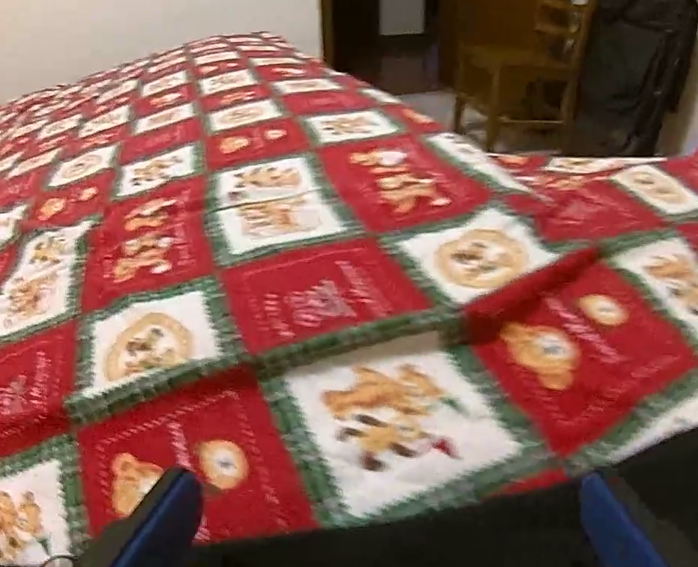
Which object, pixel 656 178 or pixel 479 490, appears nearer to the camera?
pixel 479 490

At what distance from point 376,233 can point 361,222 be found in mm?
17

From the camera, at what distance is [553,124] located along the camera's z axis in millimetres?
1761

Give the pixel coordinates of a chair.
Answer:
(522,63)

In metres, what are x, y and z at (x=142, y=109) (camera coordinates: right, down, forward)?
(-0.308, -0.264, 0.600)

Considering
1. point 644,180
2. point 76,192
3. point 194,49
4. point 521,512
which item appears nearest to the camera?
point 521,512

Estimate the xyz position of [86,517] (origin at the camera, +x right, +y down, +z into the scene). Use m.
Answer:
(-0.116, 0.095, 0.155)

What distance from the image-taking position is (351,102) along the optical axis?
1.701ft

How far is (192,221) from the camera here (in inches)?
12.66

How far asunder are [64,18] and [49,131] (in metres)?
1.476

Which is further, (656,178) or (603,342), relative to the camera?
(656,178)

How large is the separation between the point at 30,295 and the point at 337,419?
256 millimetres

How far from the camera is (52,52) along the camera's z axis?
5.061ft

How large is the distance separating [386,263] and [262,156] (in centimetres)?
19.8

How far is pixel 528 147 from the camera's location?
1.799 m

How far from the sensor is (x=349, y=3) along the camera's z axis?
11.298 feet

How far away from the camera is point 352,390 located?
0.643 feet

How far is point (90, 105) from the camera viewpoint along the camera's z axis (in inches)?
28.25
